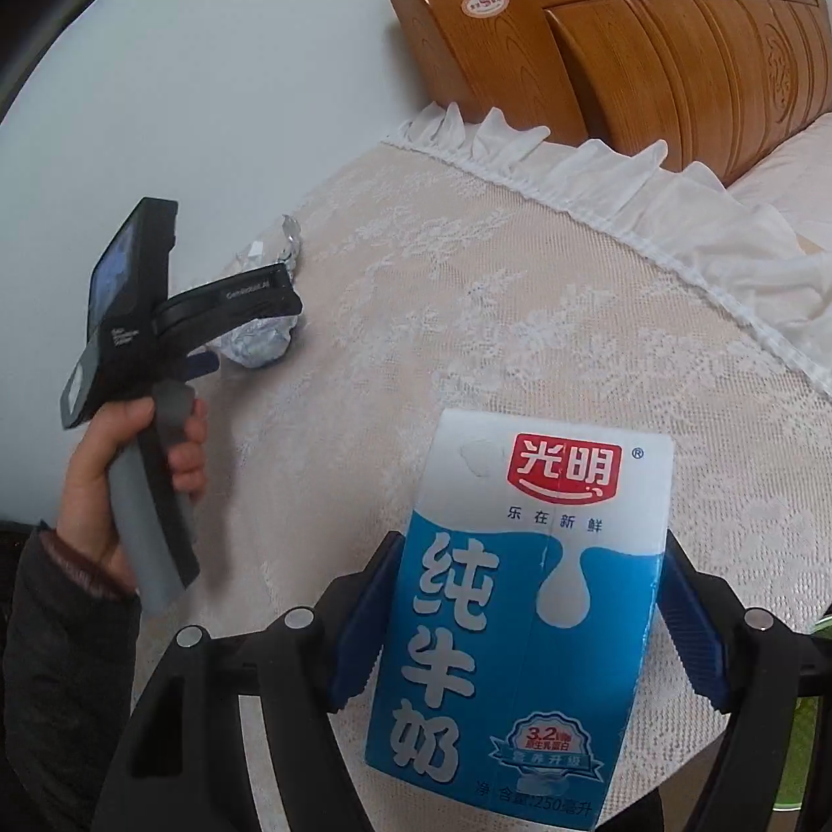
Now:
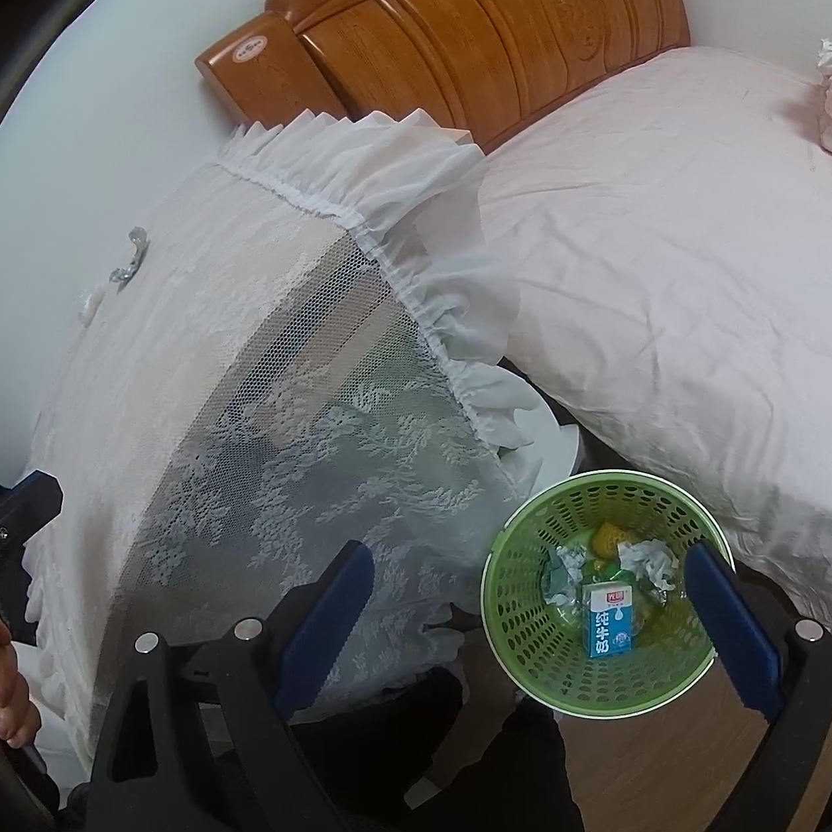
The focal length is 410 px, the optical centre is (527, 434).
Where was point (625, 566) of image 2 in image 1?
hidden
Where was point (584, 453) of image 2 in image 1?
hidden
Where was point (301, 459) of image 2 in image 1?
hidden
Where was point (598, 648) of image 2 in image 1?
hidden
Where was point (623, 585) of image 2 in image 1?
hidden
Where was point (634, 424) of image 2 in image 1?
out of view
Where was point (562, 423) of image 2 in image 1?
hidden
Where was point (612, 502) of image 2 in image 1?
hidden
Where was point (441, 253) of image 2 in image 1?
out of view
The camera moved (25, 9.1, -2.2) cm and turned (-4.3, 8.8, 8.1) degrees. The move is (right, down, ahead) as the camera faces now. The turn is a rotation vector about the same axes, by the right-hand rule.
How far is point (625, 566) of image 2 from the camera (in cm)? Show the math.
Same point in image 1: hidden, so can't triangulate
Depth ≈ 56.5 cm
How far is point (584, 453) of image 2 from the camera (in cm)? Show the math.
Same point in image 1: hidden, so can't triangulate
Depth ≈ 58.9 cm
